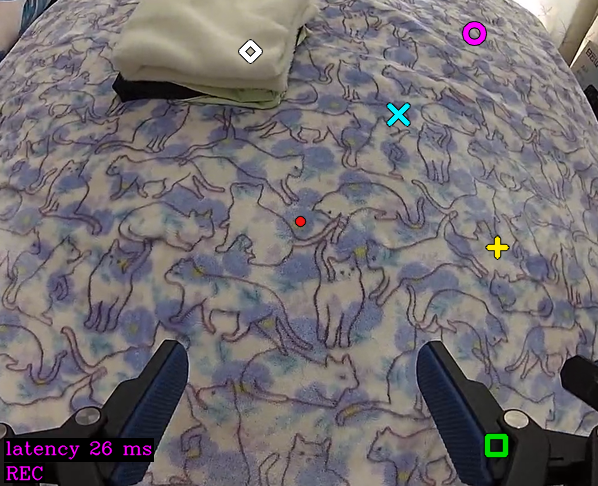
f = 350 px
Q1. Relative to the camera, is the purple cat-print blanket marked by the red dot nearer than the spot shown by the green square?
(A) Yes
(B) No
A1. (B) No

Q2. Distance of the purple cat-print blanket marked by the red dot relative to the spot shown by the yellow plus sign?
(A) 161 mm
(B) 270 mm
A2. (B) 270 mm

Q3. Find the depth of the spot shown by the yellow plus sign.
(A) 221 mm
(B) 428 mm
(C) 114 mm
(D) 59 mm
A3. (B) 428 mm

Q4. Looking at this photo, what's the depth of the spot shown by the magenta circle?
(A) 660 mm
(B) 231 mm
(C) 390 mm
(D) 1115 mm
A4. (A) 660 mm

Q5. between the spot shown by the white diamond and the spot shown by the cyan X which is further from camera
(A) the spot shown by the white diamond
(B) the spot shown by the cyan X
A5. (B) the spot shown by the cyan X

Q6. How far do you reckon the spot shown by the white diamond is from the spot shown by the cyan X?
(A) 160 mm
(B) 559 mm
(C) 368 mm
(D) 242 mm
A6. (D) 242 mm

